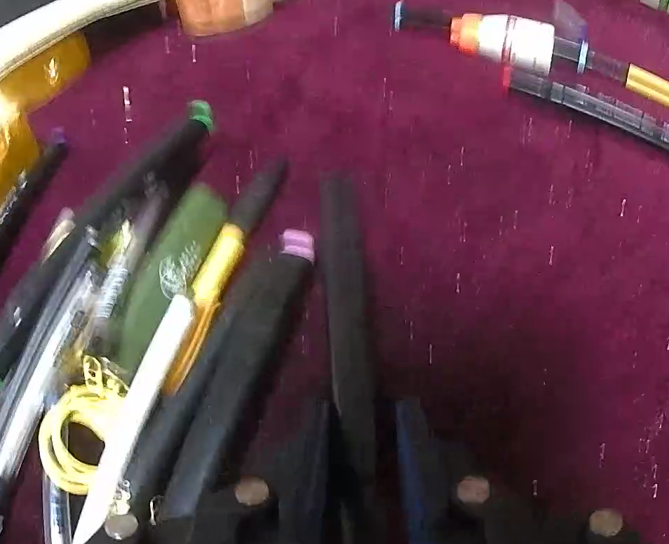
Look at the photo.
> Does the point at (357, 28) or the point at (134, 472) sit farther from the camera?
The point at (357, 28), I'd say.
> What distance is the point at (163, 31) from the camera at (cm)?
Around 34.0 cm.
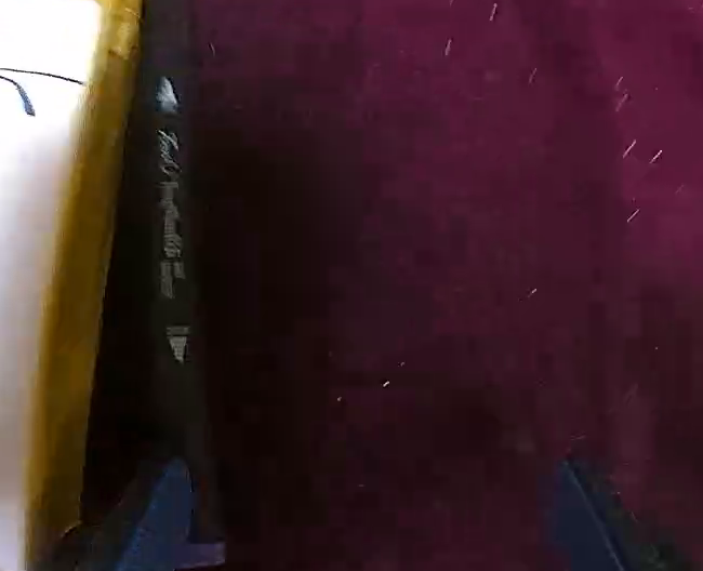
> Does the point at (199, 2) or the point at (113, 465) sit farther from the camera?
The point at (199, 2), I'd say.
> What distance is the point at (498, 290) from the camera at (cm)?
Around 16.7 cm.
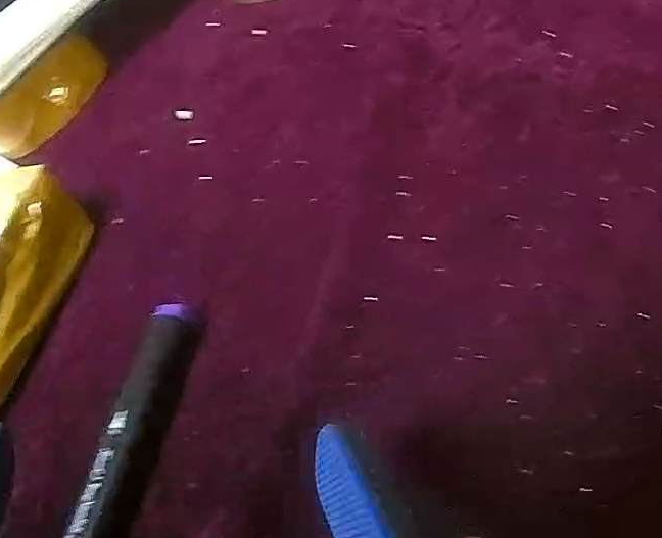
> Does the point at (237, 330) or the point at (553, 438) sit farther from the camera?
The point at (237, 330), I'd say.
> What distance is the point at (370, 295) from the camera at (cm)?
Around 19.3 cm.
